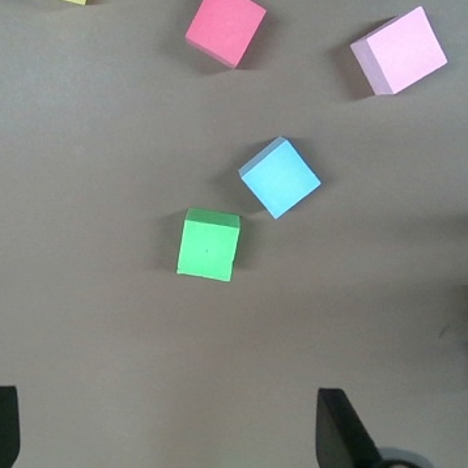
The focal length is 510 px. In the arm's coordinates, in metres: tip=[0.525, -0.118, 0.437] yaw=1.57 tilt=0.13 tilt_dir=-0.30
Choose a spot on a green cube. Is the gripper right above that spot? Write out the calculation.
Green cube: pixel (211, 233)
Going straight down, the gripper lands at: (204, 200)
Error right in the picture ≈ 0.009 m
Error up in the picture ≈ -0.026 m
Picture right, in the arm's axes = (cos(yaw), sin(yaw)) = (cos(1.57), sin(1.57)) = (0.001, 1.000)
Picture up, in the arm's axes = (-sin(yaw), cos(yaw)) = (-1.000, 0.001)
Move = error right × picture right + error up × picture up = 0.009 × (0.001, 1.000) + (-0.026) × (-1.000, 0.001) = (0.026, 0.009) m
Goal = tip + move = (0.525, -0.118) + (0.026, 0.009) = (0.551, -0.109) m
Length of the move = √(0.026² + 0.009²) = 0.028 m
Lined up (within 0.02 m)? 0.028 ≥ 0.02, so no
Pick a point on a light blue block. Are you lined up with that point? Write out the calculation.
Light blue block: pixel (277, 174)
Going straight down, the gripper lands at: (204, 200)
Error right in the picture ≈ 0.079 m
Error up in the picture ≈ 0.037 m
Picture right, in the arm's axes = (cos(yaw), sin(yaw)) = (cos(1.57), sin(1.57)) = (0.001, 1.000)
Picture up, in the arm's axes = (-sin(yaw), cos(yaw)) = (-1.000, 0.001)
Move = error right × picture right + error up × picture up = 0.079 × (0.001, 1.000) + 0.037 × (-1.000, 0.001) = (-0.037, 0.079) m
Goal = tip + move = (0.525, -0.118) + (-0.037, 0.079) = (0.488, -0.039) m
Length of the move = √((-0.037)² + 0.079²) = 0.087 m
Lined up (within 0.02 m)? 0.087 ≥ 0.02, so no
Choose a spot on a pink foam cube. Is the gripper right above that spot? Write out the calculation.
Pink foam cube: pixel (228, 18)
Going straight down, the gripper lands at: (204, 200)
Error right in the picture ≈ 0.028 m
Error up in the picture ≈ 0.190 m
Picture right, in the arm's axes = (cos(yaw), sin(yaw)) = (cos(1.57), sin(1.57)) = (0.001, 1.000)
Picture up, in the arm's axes = (-sin(yaw), cos(yaw)) = (-1.000, 0.001)
Move = error right × picture right + error up × picture up = 0.028 × (0.001, 1.000) + 0.190 × (-1.000, 0.001) = (-0.190, 0.028) m
Goal = tip + move = (0.525, -0.118) + (-0.190, 0.028) = (0.335, -0.090) m
Length of the move = √((-0.190)² + 0.028²) = 0.192 m
Lined up (within 0.02 m)? 0.192 ≥ 0.02, so no
